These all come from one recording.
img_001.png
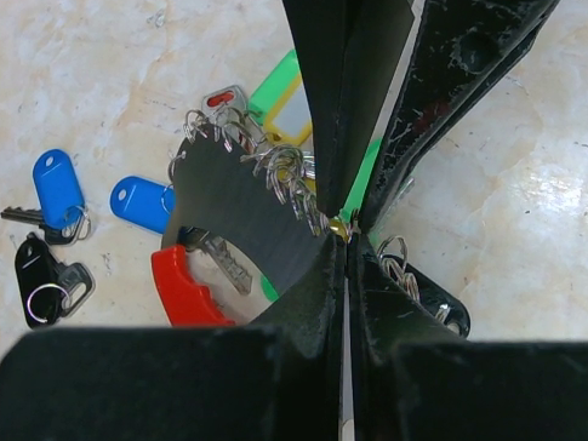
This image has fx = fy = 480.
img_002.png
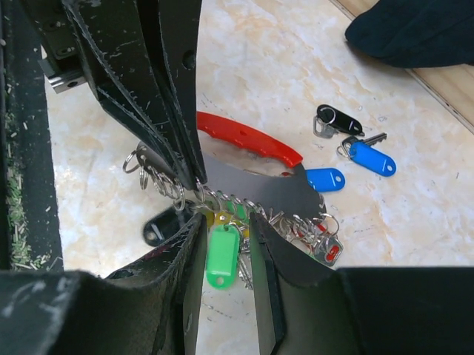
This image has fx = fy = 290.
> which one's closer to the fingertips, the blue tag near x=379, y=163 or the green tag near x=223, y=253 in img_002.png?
the green tag
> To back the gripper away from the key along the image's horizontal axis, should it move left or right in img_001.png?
right
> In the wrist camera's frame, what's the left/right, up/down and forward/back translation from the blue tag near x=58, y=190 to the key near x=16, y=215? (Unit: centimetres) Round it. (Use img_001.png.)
left 3 centimetres, down 1 centimetre, forward 1 centimetre
